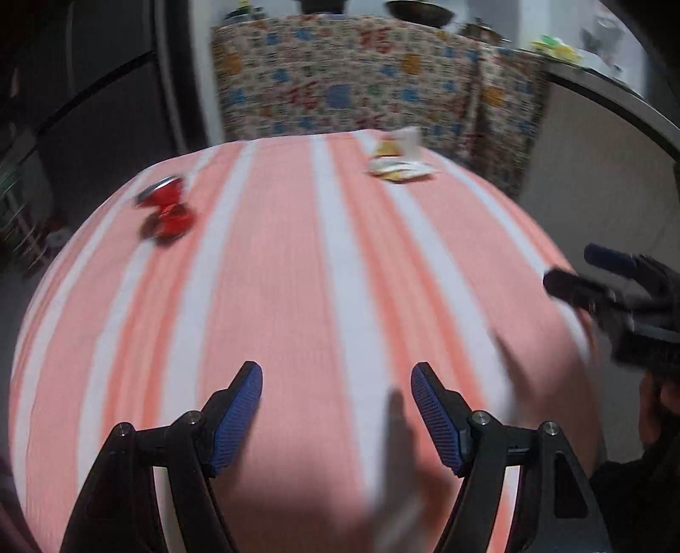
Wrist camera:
Question: Which is the more faraway one, the floral cloth near column 361, row 81 or the crushed red can near column 165, row 210? Tell me briefly.
Answer: I'd go with the floral cloth.

Question: Which is the more faraway one, the point at column 511, row 109 or the pink-and-white striped cloth near column 297, row 277? Tell me briefly.
Answer: I'd go with the point at column 511, row 109.

Question: Which is the more faraway one, the point at column 518, row 420 or the point at column 325, row 108? Tell me briefly.
Answer: I'd go with the point at column 325, row 108.

Question: Which is the more faraway one, the point at column 513, row 229 or the point at column 270, row 289? Tell me briefly.
Answer: I'd go with the point at column 513, row 229.

Question: What distance is there between the crushed red can near column 165, row 210 and the point at column 548, row 332? Tell me briefly.
Answer: The distance is about 36.8 centimetres.

Question: How far does the camera sit from the point at column 189, row 288? Tell me briefly.
Answer: Estimated at 19.4 centimetres.

Question: what is distance of the point at column 548, row 332 to the camera
Tell me briefly.
Answer: 16.5 centimetres.

